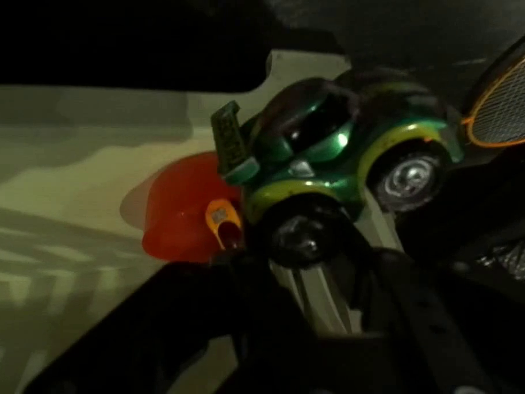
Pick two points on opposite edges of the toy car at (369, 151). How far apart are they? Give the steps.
True span: about 7.1 cm
Opposite edges: (243, 190), (454, 126)
Apparent span = sqrt((454 - 243)^2 + (190 - 126)^2) = 220 px
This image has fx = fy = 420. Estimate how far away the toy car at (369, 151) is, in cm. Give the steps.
Depth = focal length * true span / apparent span = 420 * 7.1 / 220 = 13.6 cm
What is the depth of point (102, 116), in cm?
27.6
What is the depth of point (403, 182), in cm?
14.3
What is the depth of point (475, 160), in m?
0.652
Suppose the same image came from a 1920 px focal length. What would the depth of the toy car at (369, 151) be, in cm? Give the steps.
Depth = focal length * true span / apparent span = 1920 * 7.1 / 220 = 62.0 cm
